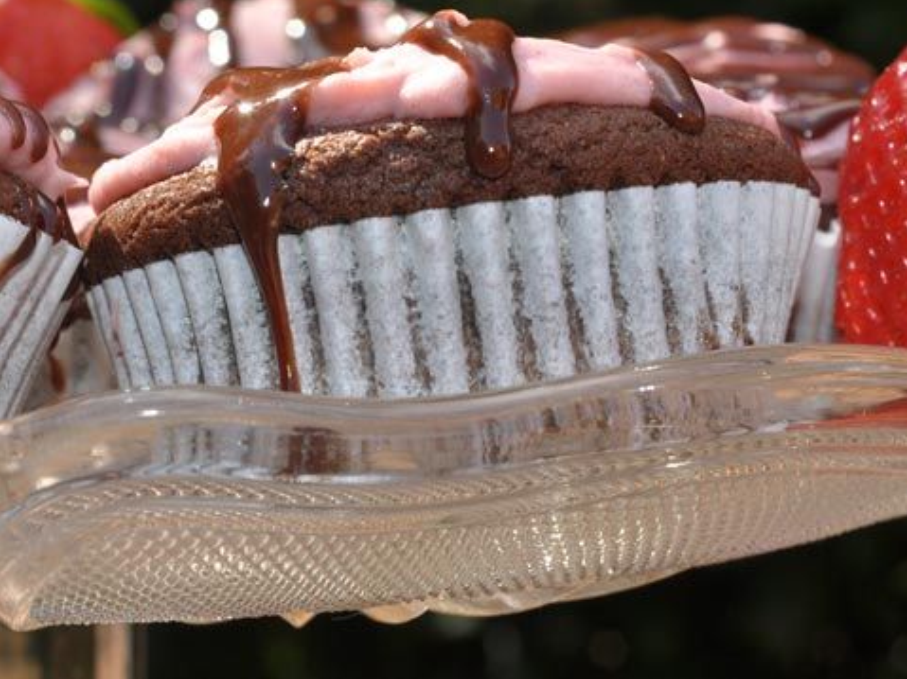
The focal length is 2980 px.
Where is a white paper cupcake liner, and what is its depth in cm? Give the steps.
Pixel: (476, 292)
Edges: (101, 331), (800, 258)
Size in pixels = √((800 − 101)² + (331 − 258)²) = 703 px
Physical size ≈ 6.6 cm
Distance = focal length × physical size / size in pixels = 2980 × 6.6 / 703 = 28.0 cm
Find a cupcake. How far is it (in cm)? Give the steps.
Pixel: (445, 222)
Edges: (88, 250), (809, 193)
Size in pixels = √((809 − 88)² + (250 − 193)²) = 723 px
Physical size ≈ 6.7 cm
Distance = focal length × physical size / size in pixels = 2980 × 6.7 / 723 = 27.6 cm
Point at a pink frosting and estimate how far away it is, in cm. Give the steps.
Pixel: (419, 101)
Edges: (95, 174), (771, 112)
Size in pixels = √((771 − 95)² + (174 − 112)²) = 679 px
Physical size ≈ 6.2 cm
Distance = focal length × physical size / size in pixels = 2980 × 6.2 / 679 = 27.2 cm
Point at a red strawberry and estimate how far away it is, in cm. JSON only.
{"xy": [17, 8], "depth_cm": 39.6}
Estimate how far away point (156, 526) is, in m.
0.24
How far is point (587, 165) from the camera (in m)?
0.28
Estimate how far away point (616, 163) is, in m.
0.28
